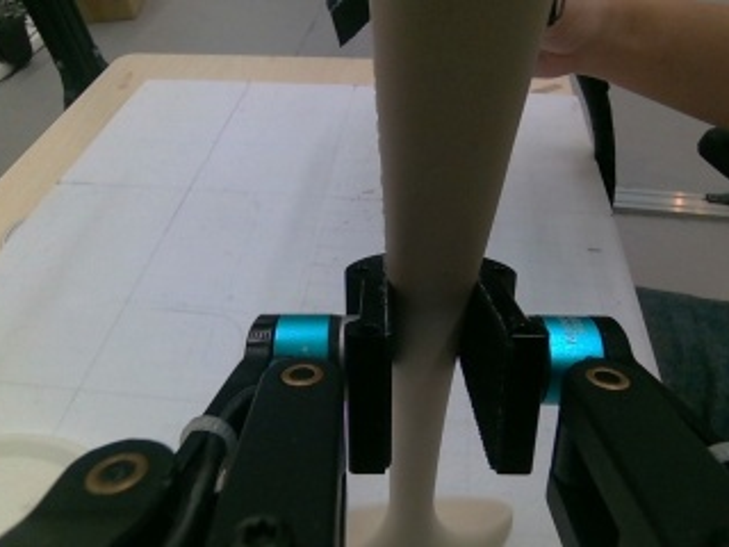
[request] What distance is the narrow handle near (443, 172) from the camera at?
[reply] Close to 71 millimeters.
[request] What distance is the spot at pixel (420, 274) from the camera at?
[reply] Close to 86 millimeters.
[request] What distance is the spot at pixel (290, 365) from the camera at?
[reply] Close to 74 millimeters.
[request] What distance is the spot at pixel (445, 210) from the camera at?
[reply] Close to 76 millimeters.
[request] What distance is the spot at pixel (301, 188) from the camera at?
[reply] Close to 453 millimeters.
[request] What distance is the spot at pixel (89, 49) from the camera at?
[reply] Close to 1260 millimeters.
